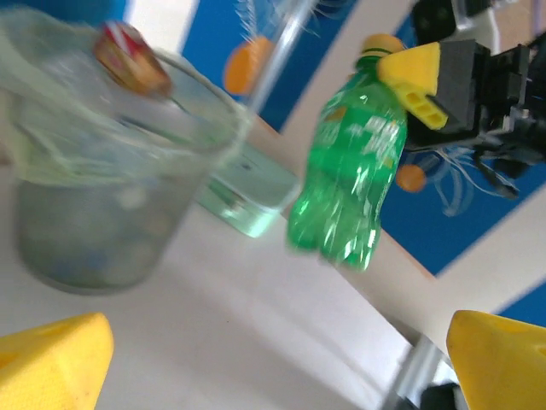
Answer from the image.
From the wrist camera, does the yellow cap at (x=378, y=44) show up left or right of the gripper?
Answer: right
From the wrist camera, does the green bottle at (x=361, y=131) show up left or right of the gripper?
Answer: right
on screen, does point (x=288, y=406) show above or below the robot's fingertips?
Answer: below
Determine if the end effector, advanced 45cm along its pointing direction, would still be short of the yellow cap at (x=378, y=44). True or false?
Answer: false
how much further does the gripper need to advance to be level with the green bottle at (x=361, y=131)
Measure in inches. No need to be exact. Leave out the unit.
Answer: 5
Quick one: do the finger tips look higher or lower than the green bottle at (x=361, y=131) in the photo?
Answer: lower
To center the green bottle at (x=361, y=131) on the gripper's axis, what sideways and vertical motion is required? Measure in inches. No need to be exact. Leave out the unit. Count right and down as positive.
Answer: [2, -1]
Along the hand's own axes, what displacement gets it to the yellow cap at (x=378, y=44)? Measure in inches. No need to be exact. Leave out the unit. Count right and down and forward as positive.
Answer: [3, -3, 8]
